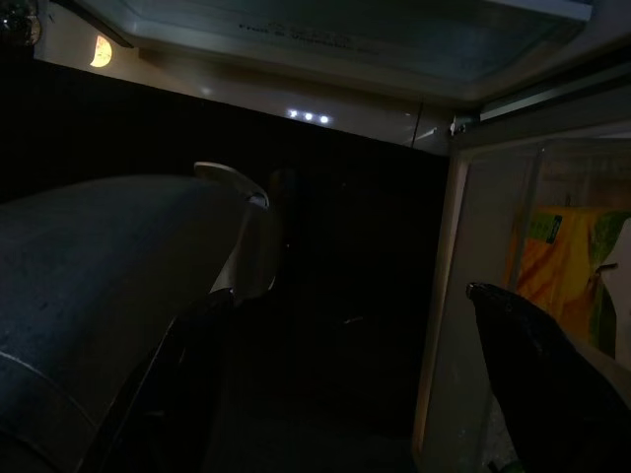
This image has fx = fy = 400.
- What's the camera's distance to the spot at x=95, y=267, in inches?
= 4.0
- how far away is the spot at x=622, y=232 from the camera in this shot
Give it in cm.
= 16.6
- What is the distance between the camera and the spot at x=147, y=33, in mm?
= 428
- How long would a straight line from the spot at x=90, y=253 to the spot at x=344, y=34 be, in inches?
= 13.2
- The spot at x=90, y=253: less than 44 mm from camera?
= No.
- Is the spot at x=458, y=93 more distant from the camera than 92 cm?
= No.
